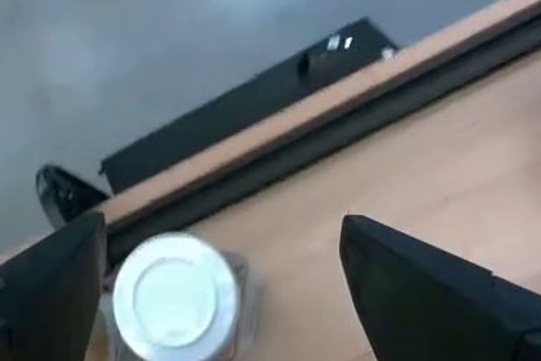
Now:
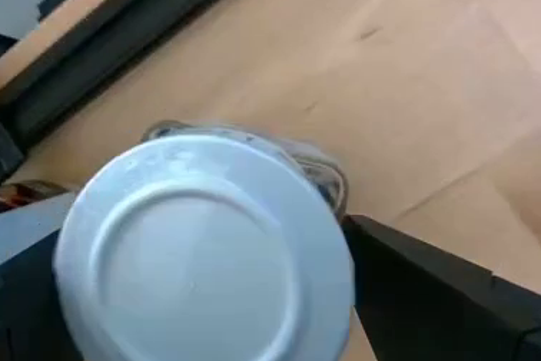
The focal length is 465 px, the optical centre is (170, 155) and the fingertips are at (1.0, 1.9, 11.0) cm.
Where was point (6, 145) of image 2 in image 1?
[103, 258]
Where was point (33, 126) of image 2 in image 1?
[118, 253]
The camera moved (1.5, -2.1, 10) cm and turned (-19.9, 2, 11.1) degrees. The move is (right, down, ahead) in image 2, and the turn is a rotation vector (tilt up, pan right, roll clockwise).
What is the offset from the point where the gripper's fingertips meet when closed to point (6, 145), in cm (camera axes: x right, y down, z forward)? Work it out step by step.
In image 1: (103, 258)
Lens distortion: small
Corrected for the turn = (103, 258) rotated by (19.9, -2, -11.1) degrees = (93, 108)
Disparity in x = 93 - 6 = 87 px
Pixels from centre = 93 - 170 = -77 px
Depth = (focal length * move right - pixels from centre * move ahead) / disparity = (465 * 1.5 - (-77) * 10) / 87 = (697.5 - (-770)) / 87 = 1467.5 / 87 = 16.9 cm
Right of the camera = (x - centre x) * depth / focal length = (6 - 170) * 16.9 / 465 = -6.0 cm
Down from the camera = (y - centre y) * depth / focal length = (145 - 155) * 16.9 / 465 = -0.4 cm
From the fingertips = (right, down, depth) - fingertips = (-6.0, -0.4, 16.9) - (1.0, 1.9, 11.0) = (-7.0, -2.3, 5.9) cm
Between the fingers? no
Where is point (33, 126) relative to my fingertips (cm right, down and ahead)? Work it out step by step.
In image 1: (118, 253)
Lens distortion: small
Corrected for the turn = (118, 253) rotated by (19.9, -2, -11.1) degrees = (106, 100)
Disparity in x = 106 - 33 = 73 px
Pixels from centre = 106 - 170 = -64 px
Depth = (focal length * move right - pixels from centre * move ahead) / disparity = (465 * 1.5 - (-64) * 10) / 73 = (697.5 - (-640)) / 73 = 1337.5 / 73 = 18.3 cm
Right of the camera = (x - centre x) * depth / focal length = (33 - 170) * 18.3 / 465 = -5.4 cm
Down from the camera = (y - centre y) * depth / focal length = (126 - 155) * 18.3 / 465 = -1.1 cm
From the fingertips = (right, down, depth) - fingertips = (-5.4, -1.1, 18.3) - (1.0, 1.9, 11.0) = (-6.4, -3.0, 7.3) cm
Between the fingers? no
